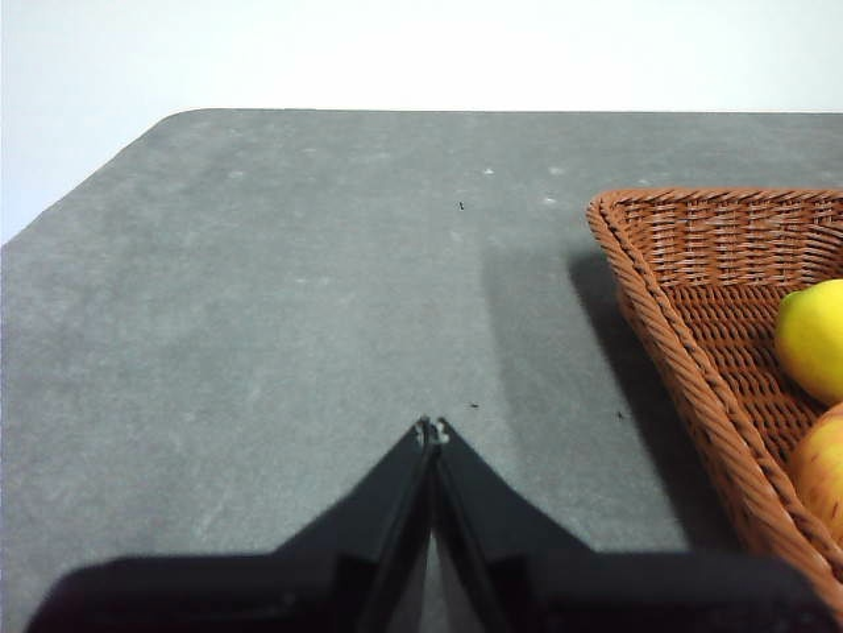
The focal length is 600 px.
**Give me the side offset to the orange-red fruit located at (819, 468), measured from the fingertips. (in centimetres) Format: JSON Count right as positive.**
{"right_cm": 14}

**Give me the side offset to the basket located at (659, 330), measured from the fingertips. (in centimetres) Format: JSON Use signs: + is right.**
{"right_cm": 10}

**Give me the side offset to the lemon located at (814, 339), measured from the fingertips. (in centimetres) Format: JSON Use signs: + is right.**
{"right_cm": 17}

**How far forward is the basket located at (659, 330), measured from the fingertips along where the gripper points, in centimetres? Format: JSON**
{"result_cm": 12}

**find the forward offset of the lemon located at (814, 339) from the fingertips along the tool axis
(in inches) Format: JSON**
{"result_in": 5}

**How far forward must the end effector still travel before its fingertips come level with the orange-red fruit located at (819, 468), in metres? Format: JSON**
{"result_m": 0.06}

